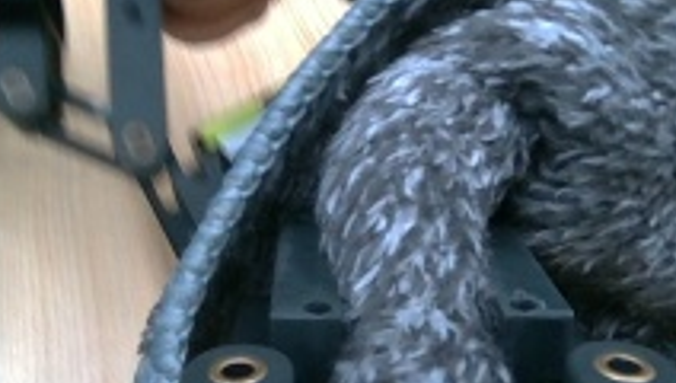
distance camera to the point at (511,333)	7.6 centimeters.
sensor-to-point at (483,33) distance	8.7 centimeters.
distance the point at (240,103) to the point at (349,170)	23.8 centimeters.
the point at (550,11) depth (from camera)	8.6 centimeters.
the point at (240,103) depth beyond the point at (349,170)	23.1 centimeters.
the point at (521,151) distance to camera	8.6 centimeters.
